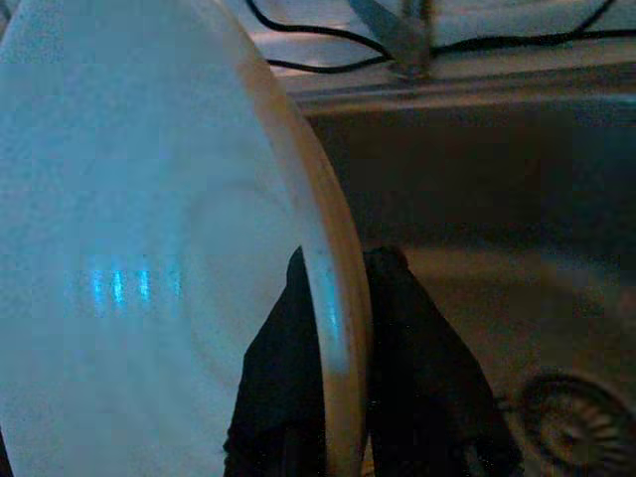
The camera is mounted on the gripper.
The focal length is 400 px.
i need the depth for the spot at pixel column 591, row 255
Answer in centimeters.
It's roughly 34.6cm from the lens.
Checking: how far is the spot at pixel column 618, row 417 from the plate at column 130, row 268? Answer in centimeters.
36.7cm
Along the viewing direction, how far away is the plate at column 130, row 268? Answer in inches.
5.9in.
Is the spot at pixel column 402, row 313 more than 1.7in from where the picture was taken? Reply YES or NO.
YES
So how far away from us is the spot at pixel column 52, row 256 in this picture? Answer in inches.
About 5.8in from the camera.
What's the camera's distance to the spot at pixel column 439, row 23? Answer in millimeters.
About 361mm.
